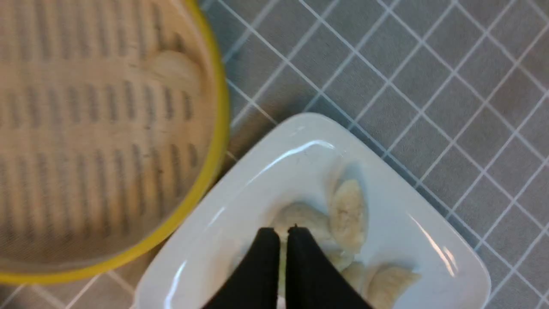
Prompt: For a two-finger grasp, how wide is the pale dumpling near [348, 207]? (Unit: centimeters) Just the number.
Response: 3.0

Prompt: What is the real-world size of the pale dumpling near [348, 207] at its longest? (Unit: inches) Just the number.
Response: 2.3

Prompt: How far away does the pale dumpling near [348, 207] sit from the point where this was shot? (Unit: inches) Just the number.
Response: 12.4

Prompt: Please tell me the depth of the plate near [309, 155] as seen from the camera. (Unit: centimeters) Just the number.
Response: 32.3

